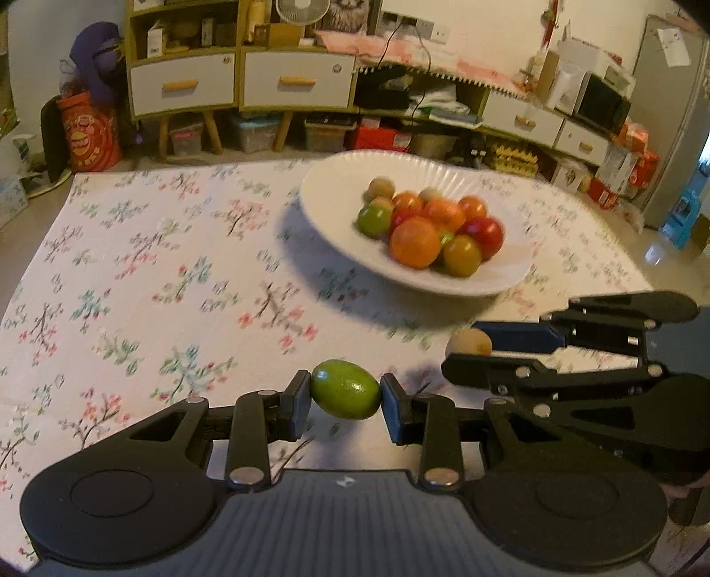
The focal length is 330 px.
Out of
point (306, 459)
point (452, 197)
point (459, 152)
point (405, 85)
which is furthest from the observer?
point (459, 152)

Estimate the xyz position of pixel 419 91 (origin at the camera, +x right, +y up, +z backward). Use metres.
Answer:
(0.277, 0.797, -1.033)

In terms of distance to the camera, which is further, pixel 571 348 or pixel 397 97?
pixel 397 97

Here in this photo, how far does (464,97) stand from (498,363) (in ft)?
4.41

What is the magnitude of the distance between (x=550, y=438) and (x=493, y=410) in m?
0.02

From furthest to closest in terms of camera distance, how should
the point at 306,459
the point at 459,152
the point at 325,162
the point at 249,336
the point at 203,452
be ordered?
the point at 459,152 → the point at 325,162 → the point at 249,336 → the point at 306,459 → the point at 203,452

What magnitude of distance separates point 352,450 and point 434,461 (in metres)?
0.12

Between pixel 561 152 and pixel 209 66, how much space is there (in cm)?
158.7

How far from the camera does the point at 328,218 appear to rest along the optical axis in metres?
0.25

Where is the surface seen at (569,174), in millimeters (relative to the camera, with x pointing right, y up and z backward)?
(1159, 671, -1326)

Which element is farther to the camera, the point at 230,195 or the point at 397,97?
the point at 397,97

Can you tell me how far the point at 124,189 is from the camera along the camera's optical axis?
301mm

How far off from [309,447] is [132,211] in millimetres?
286

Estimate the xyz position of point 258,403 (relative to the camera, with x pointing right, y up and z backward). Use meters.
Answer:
(-0.028, -0.031, -0.099)

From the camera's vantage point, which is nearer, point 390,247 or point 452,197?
point 390,247

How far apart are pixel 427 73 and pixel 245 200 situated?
103.2cm

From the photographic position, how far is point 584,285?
0.975 feet

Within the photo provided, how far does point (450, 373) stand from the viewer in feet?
0.52

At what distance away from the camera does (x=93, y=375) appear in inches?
6.60

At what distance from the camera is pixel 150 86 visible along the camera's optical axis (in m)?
0.76

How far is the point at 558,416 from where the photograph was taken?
94mm

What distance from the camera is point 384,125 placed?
44.07 inches

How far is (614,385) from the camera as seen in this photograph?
9.3cm
